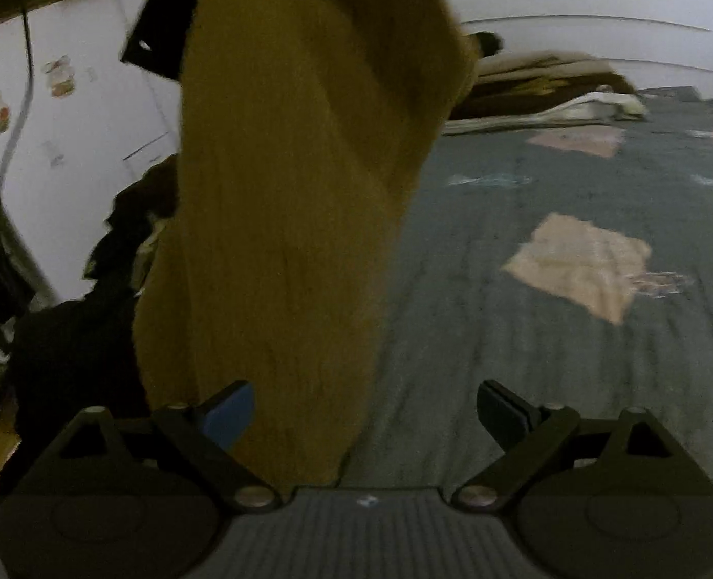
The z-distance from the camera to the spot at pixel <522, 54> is 83 centimetres.
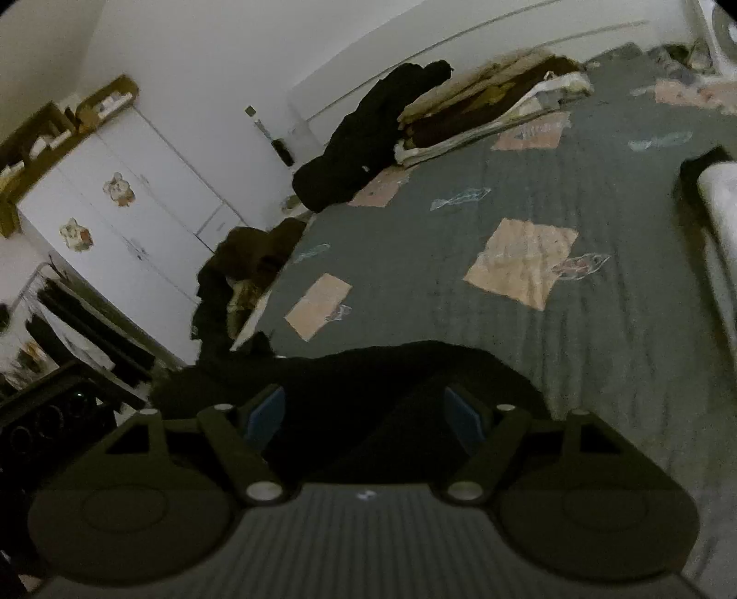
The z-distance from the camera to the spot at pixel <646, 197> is 44 centimetres.
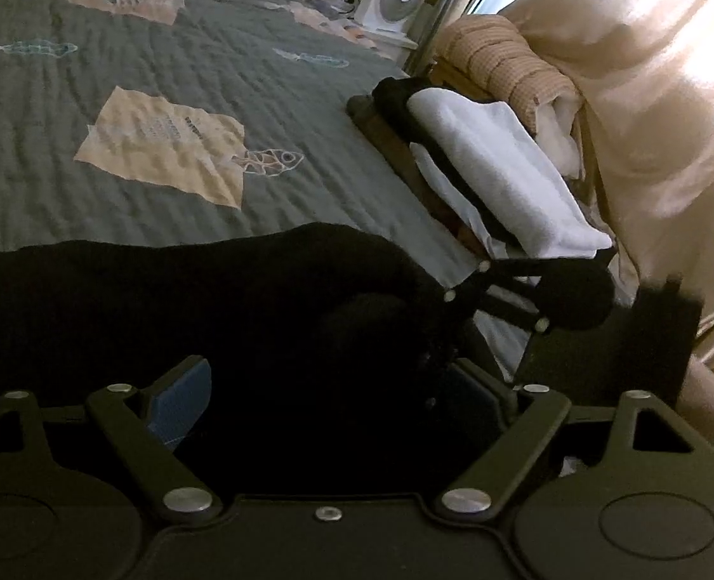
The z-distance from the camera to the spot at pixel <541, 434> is 8 centimetres.
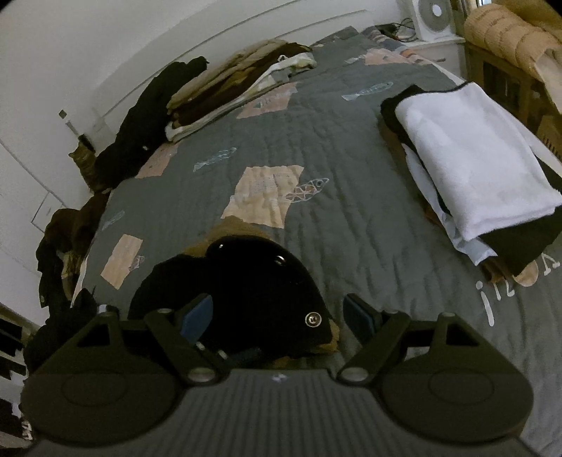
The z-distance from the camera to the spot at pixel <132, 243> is 77 centimetres.
